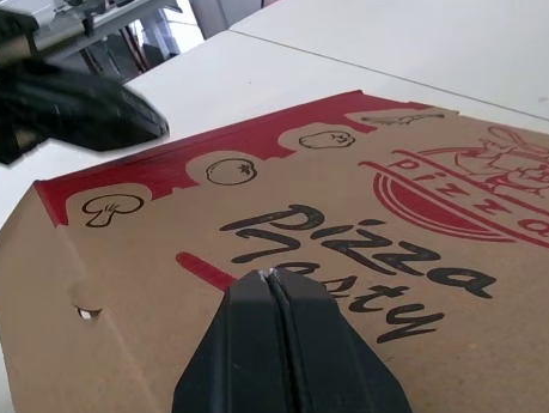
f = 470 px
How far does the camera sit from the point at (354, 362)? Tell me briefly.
I'd say 0.068 meters.

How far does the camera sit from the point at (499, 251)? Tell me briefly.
I'd say 0.129 meters.

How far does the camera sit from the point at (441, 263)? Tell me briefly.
I'd say 0.127 meters.

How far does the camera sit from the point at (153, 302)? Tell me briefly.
I'd say 0.116 meters.

